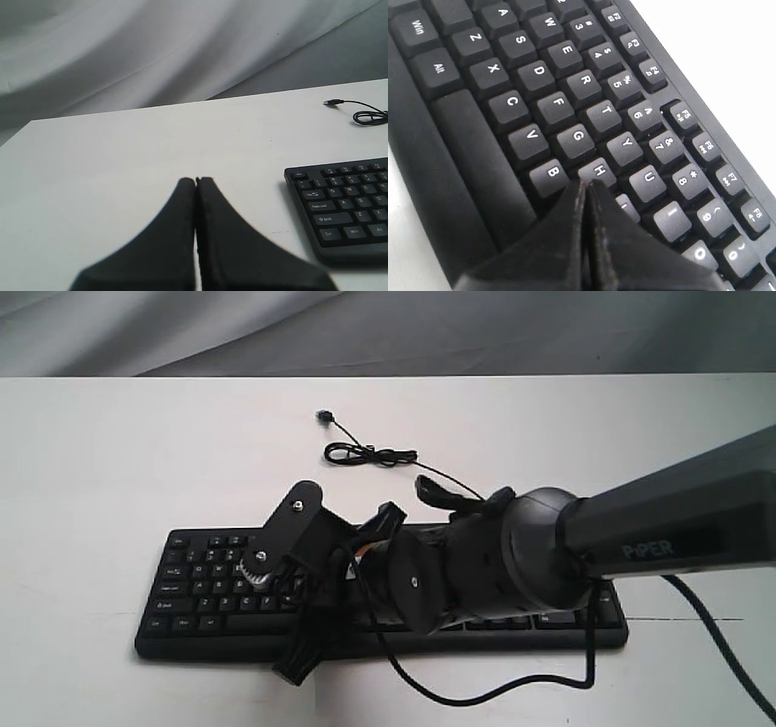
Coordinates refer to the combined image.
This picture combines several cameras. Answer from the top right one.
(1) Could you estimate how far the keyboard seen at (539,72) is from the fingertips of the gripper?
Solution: ~7.1 centimeters.
